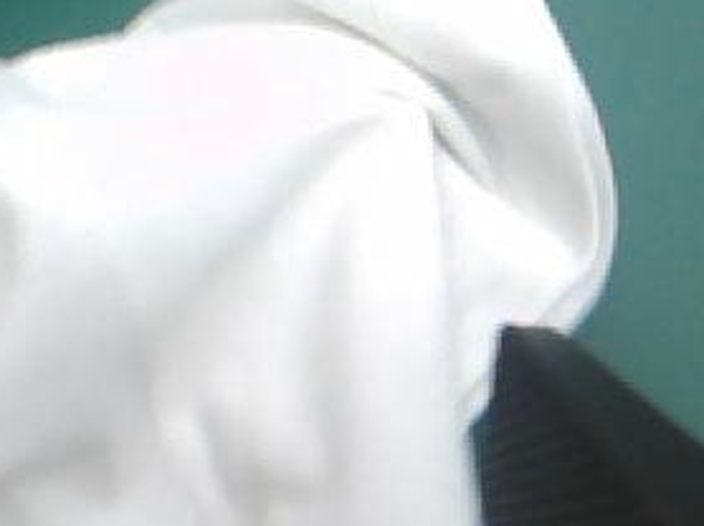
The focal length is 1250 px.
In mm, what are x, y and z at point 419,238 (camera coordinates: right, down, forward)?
(11, -4, 215)

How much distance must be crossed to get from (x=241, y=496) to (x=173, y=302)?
0.111 ft

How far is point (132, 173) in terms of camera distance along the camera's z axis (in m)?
0.21

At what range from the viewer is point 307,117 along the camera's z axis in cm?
22.1

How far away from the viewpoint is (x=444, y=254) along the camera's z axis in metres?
0.22

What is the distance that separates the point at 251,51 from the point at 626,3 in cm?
6.7

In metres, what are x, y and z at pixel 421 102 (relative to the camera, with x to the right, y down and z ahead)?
(0.012, -0.028, 0.220)

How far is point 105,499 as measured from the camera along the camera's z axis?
218 mm

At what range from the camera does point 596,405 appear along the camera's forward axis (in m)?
0.11

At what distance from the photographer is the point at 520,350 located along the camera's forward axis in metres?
0.12

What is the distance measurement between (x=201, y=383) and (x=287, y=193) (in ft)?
0.12

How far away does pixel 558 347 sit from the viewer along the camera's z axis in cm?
11.8

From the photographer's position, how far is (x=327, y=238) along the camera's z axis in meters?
0.22

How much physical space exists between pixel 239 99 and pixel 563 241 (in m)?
0.06

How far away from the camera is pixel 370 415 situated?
213 millimetres

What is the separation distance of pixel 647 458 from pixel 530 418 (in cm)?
1.7

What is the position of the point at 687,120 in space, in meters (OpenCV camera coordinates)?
(0.058, -0.025, 0.226)

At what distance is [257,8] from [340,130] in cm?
2.7
